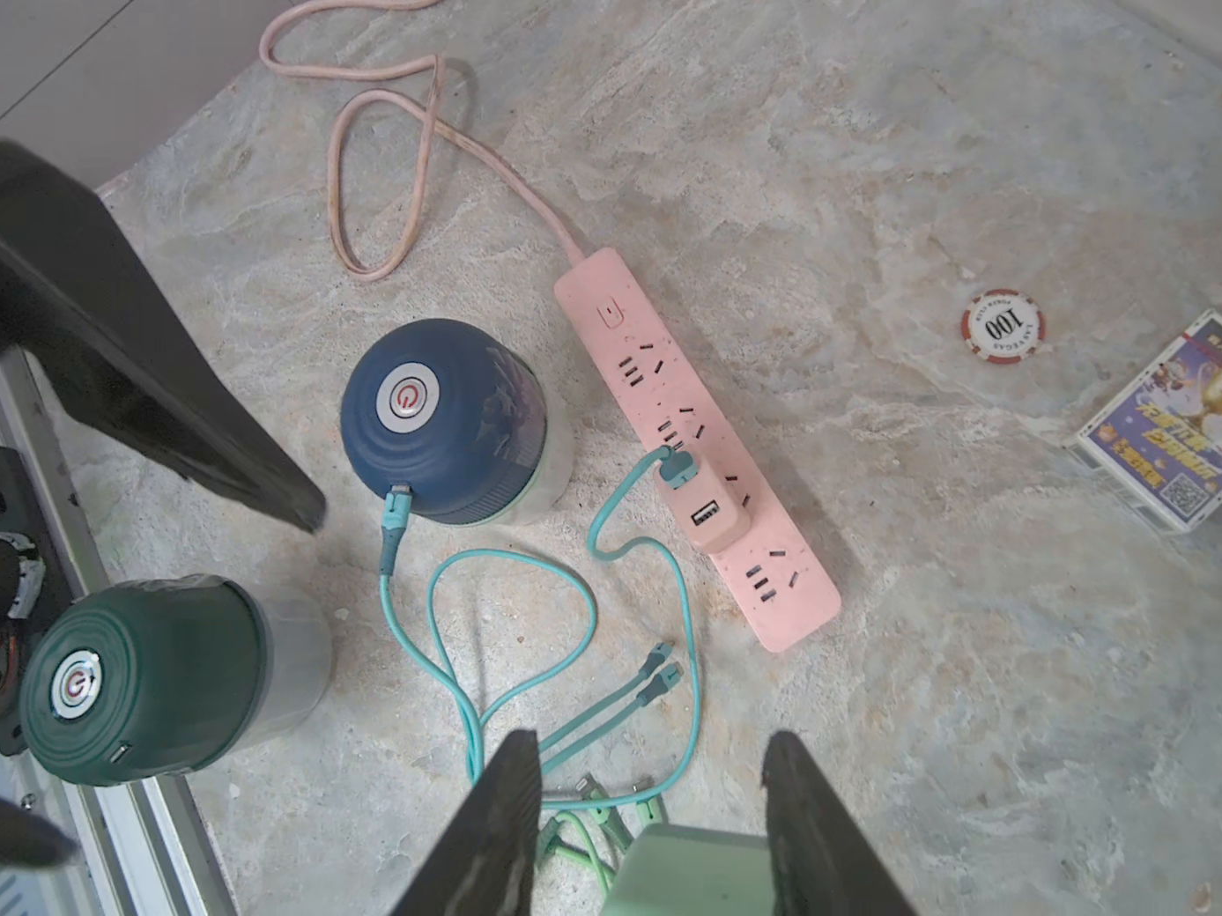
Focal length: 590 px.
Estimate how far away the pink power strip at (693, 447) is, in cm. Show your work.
Actual size ≈ 23.0 cm
Edges: (580, 264), (809, 633)
Apparent size = sqrt((809 - 580)^2 + (633 - 264)^2) = 434 px
Depth = focal length * actual size / apparent size = 590 * 23.0 / 434 = 31.3 cm
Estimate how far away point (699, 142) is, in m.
0.40
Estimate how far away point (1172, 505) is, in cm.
27.5
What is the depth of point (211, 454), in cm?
15.1
